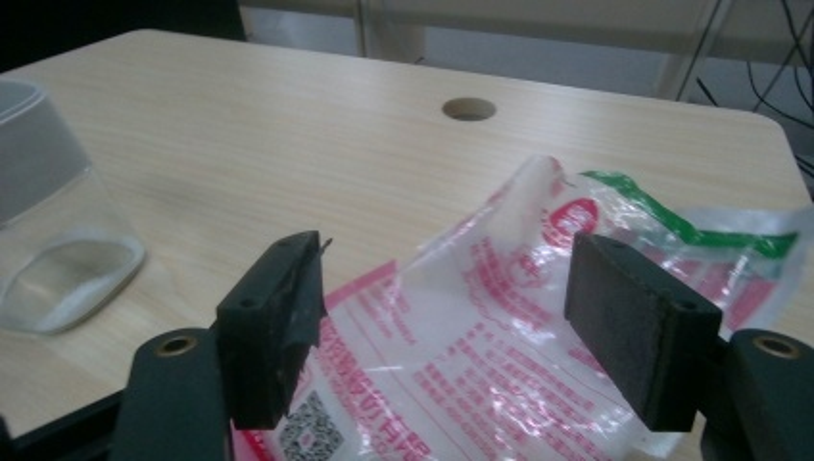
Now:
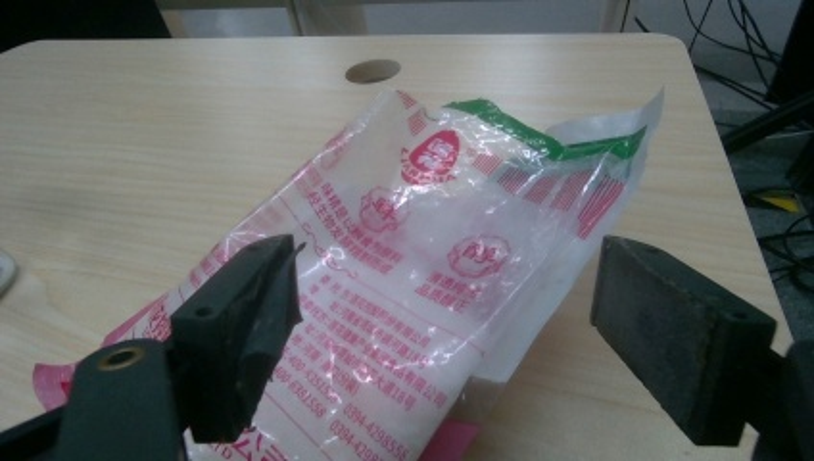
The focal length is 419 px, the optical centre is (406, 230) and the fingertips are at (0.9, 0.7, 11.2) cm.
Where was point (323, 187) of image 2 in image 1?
[483, 239]
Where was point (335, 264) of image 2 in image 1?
[487, 313]
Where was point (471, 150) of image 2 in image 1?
[609, 222]
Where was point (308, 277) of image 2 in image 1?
[462, 321]
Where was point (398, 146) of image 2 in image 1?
[539, 207]
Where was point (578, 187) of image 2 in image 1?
[723, 277]
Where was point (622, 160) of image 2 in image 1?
[767, 259]
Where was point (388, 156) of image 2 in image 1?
[531, 215]
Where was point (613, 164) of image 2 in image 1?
[755, 260]
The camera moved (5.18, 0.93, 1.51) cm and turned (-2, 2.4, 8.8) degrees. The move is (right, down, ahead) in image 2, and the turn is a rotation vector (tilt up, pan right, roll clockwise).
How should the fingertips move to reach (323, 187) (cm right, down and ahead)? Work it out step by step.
Same point in image 1: (483, 239)
Lens distortion: small
With the camera's turn undone = (483, 239) rotated by (2, -2.4, -8.8) degrees = (464, 214)
Parallax in x = 464 - 323 = 141 px
Pixels from centre = 464 - 406 = 58 px
Depth = (focal length × move right - pixels from centre × move ahead) / parallax = (419 × 5.18 - 58 × 1.51) / 141 = (2170.42 - 87.58) / 141 = 2082.84 / 141 = 14.8 cm
Right of the camera = (x - centre x) × depth / focal length = (323 - 406) × 14.8 / 419 = -2.9 cm
Down from the camera = (y - centre y) × depth / focal length = (187 - 230) × 14.8 / 419 = -1.5 cm
Offset = (right, down, depth) - fingertips = (-2.9, -1.5, 14.8) - (0.9, 0.7, 11.2) = (-3.8, -2.2, 3.6) cm
Between the fingers? no
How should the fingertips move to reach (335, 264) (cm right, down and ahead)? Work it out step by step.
Same point in image 1: (487, 313)
Lens distortion: small
With the camera's turn undone = (487, 313) rotated by (2, -2.4, -8.8) degrees = (479, 286)
Parallax in x = 479 - 335 = 144 px
Pixels from centre = 479 - 406 = 73 px
Depth = (focal length × move right - pixels from centre × move ahead) / parallax = (419 × 5.18 - 73 × 1.51) / 144 = (2170.42 - 110.23) / 144 = 2060.19 / 144 = 14.3 cm
Right of the camera = (x - centre x) × depth / focal length = (335 - 406) × 14.3 / 419 = -2.4 cm
Down from the camera = (y - centre y) × depth / focal length = (264 - 230) × 14.3 / 419 = 1.2 cm
Offset = (right, down, depth) - fingertips = (-2.4, 1.2, 14.3) - (0.9, 0.7, 11.2) = (-3.3, 0.5, 3.1) cm
Between the fingers? no
